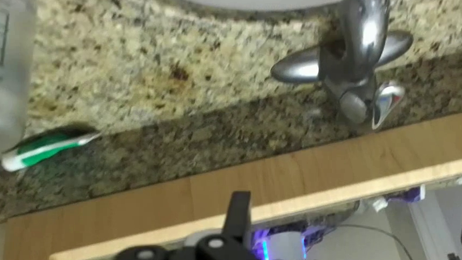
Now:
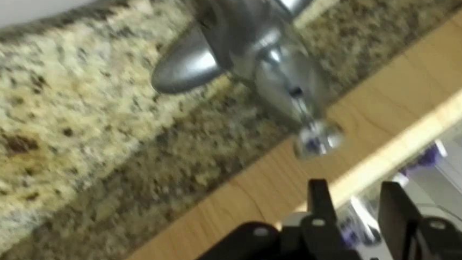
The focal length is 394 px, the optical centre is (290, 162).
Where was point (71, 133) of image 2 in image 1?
[209, 79]
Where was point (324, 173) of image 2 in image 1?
[353, 175]
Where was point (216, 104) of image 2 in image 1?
[299, 97]
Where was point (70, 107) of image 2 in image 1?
[220, 64]
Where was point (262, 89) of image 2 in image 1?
[342, 108]
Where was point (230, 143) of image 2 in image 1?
[299, 128]
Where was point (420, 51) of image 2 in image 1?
[441, 124]
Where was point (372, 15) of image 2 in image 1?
[422, 85]
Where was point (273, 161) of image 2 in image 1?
[324, 151]
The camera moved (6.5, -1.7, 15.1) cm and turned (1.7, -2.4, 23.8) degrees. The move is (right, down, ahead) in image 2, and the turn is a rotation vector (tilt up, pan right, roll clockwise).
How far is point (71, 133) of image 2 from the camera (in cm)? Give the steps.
Match in image 1: (209, 79)
Lens distortion: small
Without the rotation = (209, 79) rotated by (-1.7, 2.4, -23.8) degrees = (202, 127)
Shift in x = 202 - 71 = 131 px
Pixels from centre = 202 - 290 = -88 px
Depth = (focal length * move right - pixels from centre * move ahead) / shift = (394 * 6.5 - (-88) * 15.1) / 131 = (2561 - (-1328.8)) / 131 = 3889.8 / 131 = 29.7 cm
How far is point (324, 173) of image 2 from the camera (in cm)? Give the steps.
Match in image 1: (353, 175)
Lens distortion: small
Without the rotation = (353, 175) rotated by (-1.7, 2.4, -23.8) degrees = (372, 156)
Shift in x = 372 - 324 = 48 px
Pixels from centre = 372 - 290 = 82 px
Depth = (focal length * move right - pixels from centre * move ahead) / shift = (394 * 6.5 - 82 * 15.1) / 48 = (2561 - 1238.2) / 48 = 1322.8 / 48 = 27.6 cm
